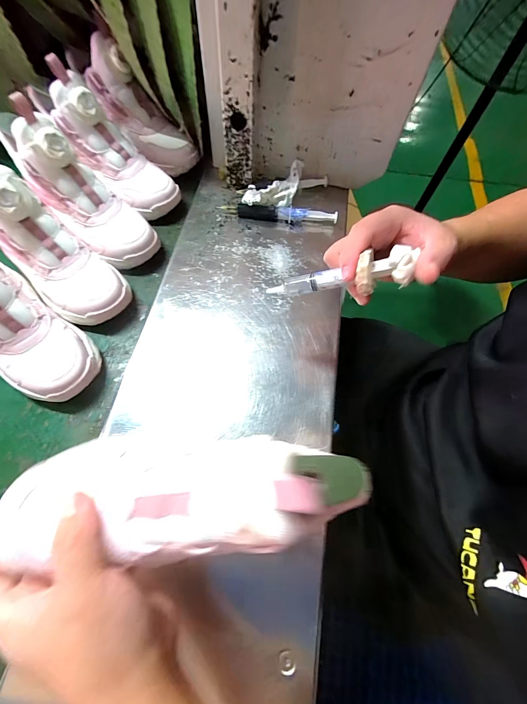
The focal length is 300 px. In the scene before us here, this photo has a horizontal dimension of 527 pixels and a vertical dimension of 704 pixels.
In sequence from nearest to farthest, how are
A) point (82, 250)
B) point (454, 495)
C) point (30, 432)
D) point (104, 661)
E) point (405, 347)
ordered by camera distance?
point (104, 661) < point (454, 495) < point (30, 432) < point (82, 250) < point (405, 347)

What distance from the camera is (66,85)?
377 millimetres

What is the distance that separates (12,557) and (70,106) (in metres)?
0.489

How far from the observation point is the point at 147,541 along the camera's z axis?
171 millimetres

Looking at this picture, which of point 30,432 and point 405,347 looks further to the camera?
point 405,347

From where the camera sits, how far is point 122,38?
1.291 feet

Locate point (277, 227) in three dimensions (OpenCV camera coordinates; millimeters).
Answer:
(22, -190, 456)

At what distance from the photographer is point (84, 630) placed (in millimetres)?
142

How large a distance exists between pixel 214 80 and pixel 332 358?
1.275 feet

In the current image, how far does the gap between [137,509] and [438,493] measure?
0.857 ft

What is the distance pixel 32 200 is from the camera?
1.088 feet

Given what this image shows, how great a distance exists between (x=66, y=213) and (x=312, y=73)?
0.361 metres

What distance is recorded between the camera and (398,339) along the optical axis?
0.518 m

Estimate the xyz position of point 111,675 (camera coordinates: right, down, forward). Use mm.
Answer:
(-72, 154, 141)

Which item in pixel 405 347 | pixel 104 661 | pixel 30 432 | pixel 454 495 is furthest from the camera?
pixel 405 347

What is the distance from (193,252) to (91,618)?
1.256ft

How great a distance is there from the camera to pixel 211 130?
473 mm

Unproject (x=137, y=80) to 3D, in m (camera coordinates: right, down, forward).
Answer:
(-0.190, -0.411, 0.450)

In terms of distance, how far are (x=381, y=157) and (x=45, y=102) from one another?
482 mm

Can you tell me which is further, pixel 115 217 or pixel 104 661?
pixel 115 217

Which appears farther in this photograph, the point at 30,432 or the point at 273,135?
the point at 273,135

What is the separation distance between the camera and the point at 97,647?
0.142 meters

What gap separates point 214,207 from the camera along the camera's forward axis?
0.455m
